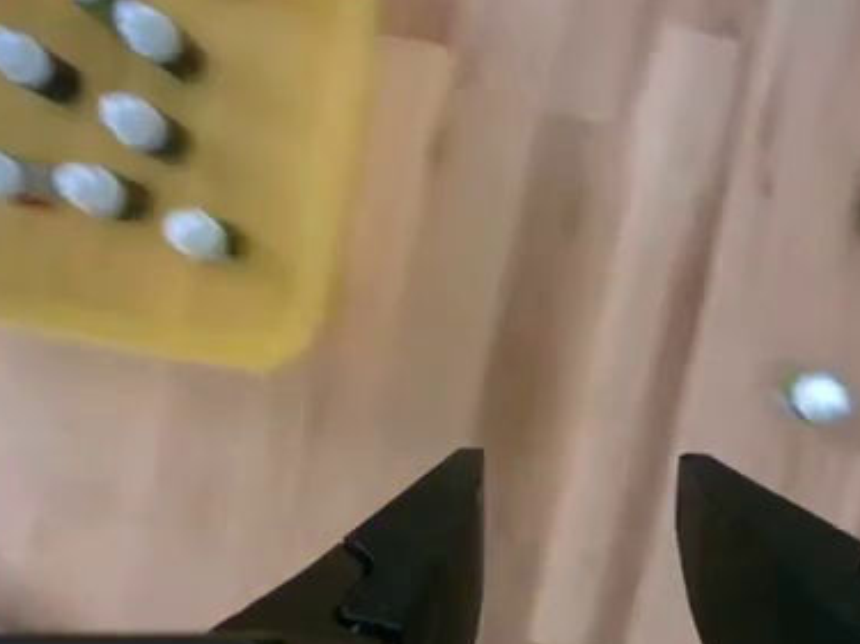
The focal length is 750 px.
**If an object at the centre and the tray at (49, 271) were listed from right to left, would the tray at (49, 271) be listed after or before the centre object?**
After.

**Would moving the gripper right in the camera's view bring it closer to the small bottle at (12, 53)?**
No.

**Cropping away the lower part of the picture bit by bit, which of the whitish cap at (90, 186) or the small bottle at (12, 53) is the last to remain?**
The small bottle.

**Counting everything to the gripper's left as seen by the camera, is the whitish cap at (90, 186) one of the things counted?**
Yes.

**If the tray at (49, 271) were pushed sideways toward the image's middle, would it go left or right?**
Right.

